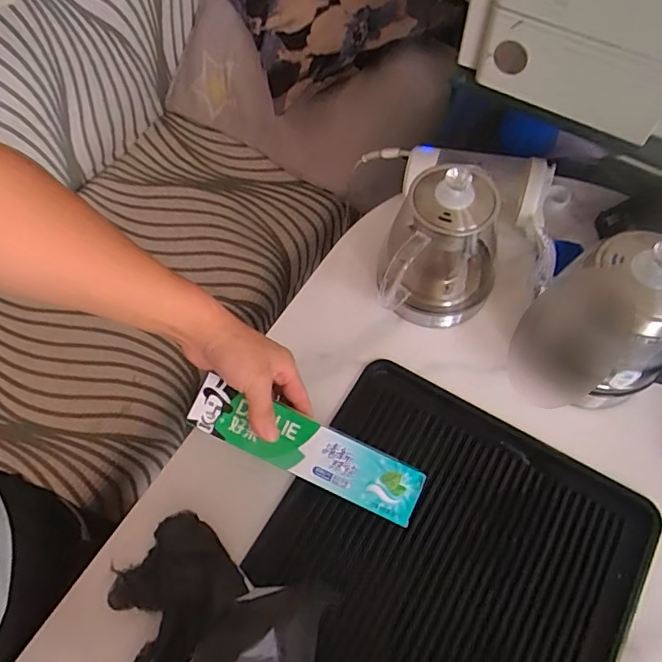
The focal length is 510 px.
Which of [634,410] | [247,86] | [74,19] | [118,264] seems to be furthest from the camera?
[247,86]

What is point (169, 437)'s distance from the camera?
3.167 ft

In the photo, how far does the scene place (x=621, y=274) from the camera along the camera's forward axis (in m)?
0.455

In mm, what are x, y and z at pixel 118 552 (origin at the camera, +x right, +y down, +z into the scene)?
(-214, 224, 516)

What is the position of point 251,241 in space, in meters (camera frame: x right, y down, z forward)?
(-0.170, -0.190, 1.083)

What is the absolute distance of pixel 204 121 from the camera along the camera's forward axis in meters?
1.242

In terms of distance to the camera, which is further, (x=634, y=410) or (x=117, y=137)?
(x=117, y=137)

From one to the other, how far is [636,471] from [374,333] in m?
0.325

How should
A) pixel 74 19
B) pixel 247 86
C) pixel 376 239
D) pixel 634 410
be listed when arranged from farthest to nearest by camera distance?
pixel 247 86
pixel 74 19
pixel 376 239
pixel 634 410

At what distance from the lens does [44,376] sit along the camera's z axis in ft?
3.107

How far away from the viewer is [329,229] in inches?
43.60

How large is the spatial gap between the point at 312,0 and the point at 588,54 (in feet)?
2.111

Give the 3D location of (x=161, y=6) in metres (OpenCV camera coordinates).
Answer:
(-0.366, -0.699, 1.098)

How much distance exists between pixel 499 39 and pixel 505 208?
0.197 meters

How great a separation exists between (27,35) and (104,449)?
725mm

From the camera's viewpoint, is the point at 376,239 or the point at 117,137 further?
the point at 117,137

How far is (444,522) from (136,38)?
3.653 ft

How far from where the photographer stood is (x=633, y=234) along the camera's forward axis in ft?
1.537

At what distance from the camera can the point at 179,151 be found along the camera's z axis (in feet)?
4.000

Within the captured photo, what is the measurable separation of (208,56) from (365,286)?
0.830 metres

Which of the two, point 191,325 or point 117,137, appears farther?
point 117,137

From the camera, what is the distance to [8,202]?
12.76 inches

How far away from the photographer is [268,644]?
15.43 inches
